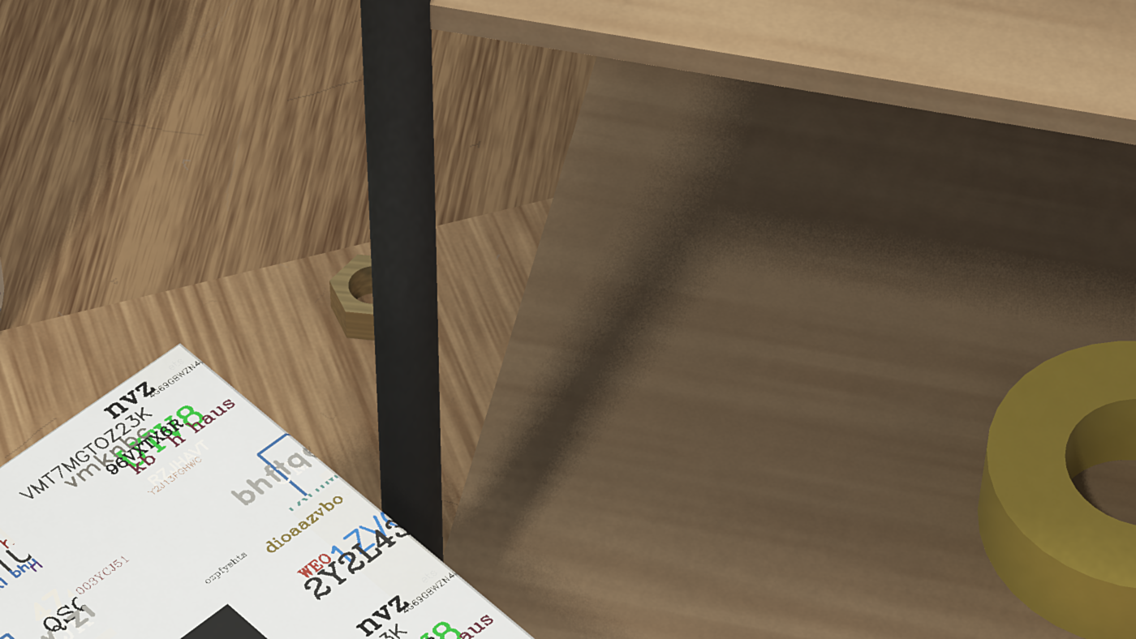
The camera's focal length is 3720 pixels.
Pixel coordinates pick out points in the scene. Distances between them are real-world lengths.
distance from the spot at (664,111) to the spot at (506,383) is roughly 8.5cm
The distance between the lens and the spot at (651,37) is 58.1cm.
The distance between the camera and the spot at (346,323) comes out to 76.9cm.
From the viewpoint of this photo, the spot at (868,455) is 74.7cm away.
The distance from the camera to the spot at (223,372) is 76.6cm.
Taking depth into account, the spot at (868,455) and the spot at (651,37) are 18.6cm apart.
From where the picture was taken, the spot at (884,394) is about 75.7cm away.
The camera sees the spot at (664,111) at a depth of 81.0cm.
